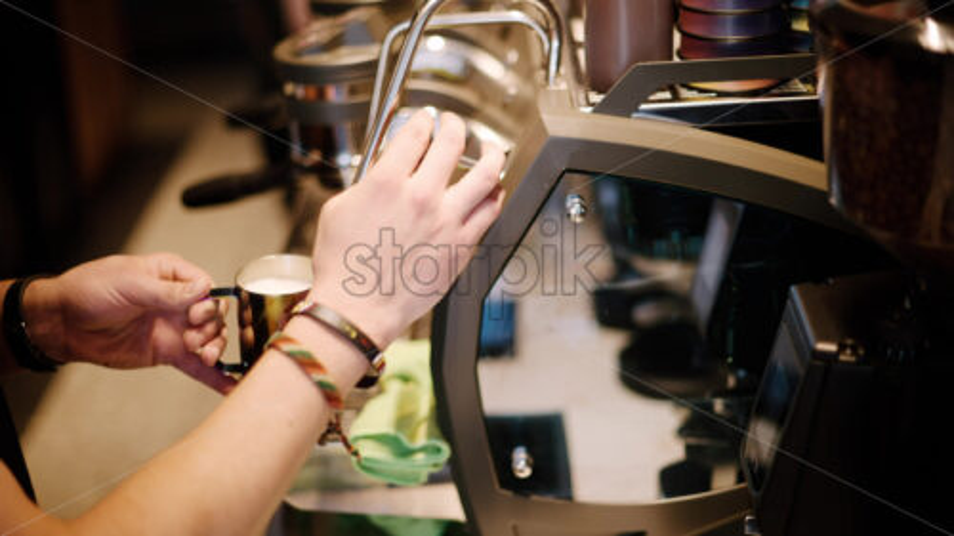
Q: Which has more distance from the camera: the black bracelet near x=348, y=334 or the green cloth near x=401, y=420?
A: the green cloth
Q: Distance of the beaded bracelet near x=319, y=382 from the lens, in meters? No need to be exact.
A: 0.86 meters
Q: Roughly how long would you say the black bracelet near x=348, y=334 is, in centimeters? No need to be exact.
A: 7 centimeters
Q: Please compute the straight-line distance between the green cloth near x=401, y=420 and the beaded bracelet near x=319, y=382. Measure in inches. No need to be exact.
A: 11 inches
